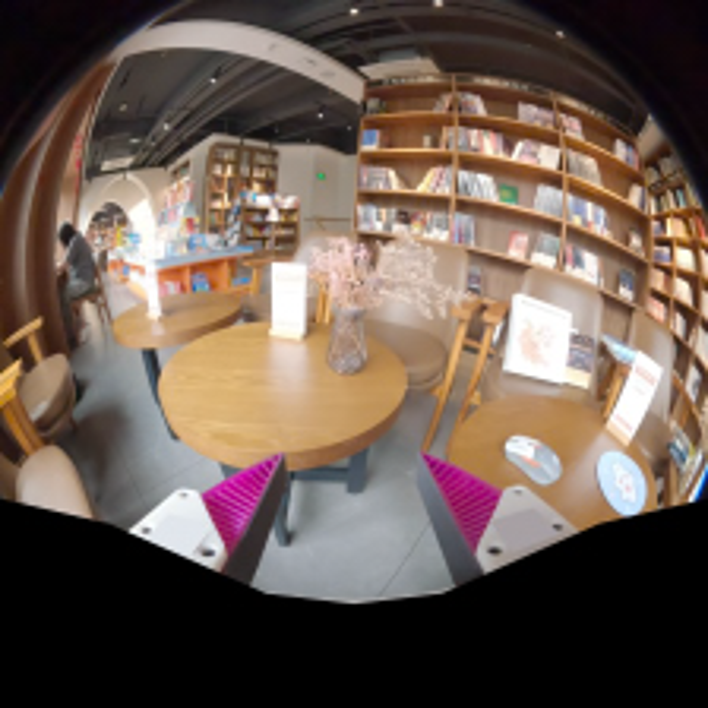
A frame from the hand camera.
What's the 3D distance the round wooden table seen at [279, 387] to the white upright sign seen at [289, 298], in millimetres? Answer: 298 millimeters
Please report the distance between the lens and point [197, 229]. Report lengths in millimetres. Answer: 2402 millimeters
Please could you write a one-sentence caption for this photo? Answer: A gripper's view of a quiet bookshop seating area with wooden tables, dried flowers and tall bookshelves.
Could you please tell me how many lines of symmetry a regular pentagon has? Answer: A regular pentagon has five lines of symmetry.
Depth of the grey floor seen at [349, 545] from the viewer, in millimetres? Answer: 735 millimeters
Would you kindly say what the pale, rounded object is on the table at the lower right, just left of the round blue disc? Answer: A computer mouse
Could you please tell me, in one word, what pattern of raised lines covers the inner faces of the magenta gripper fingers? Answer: Ridged
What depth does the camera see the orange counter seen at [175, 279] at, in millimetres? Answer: 2172 millimeters
